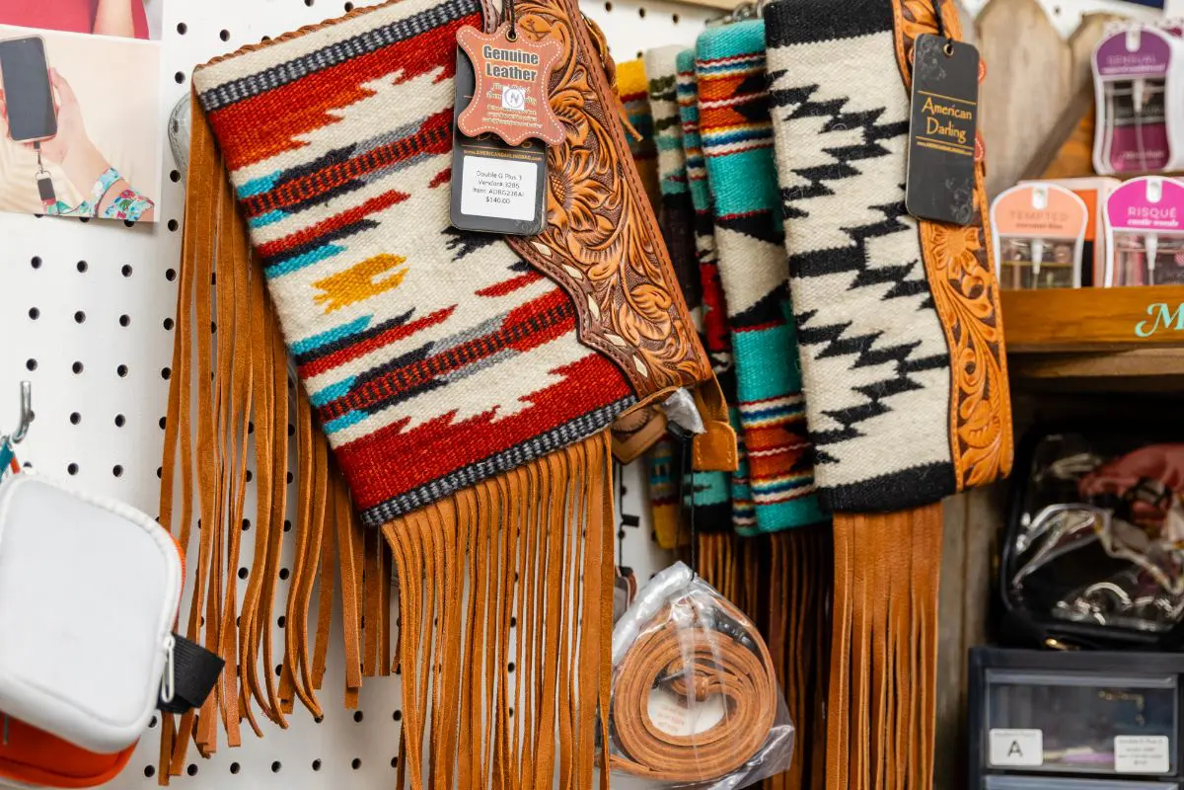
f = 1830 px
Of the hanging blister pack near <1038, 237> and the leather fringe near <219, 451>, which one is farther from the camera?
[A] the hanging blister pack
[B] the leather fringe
A
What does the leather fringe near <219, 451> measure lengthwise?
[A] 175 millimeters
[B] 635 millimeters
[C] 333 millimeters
C
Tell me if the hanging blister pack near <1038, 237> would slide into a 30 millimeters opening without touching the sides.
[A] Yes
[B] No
B
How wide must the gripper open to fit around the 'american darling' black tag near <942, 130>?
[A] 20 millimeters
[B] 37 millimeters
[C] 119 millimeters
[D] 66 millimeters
B
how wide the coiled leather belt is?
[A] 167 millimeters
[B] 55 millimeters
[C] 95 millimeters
C
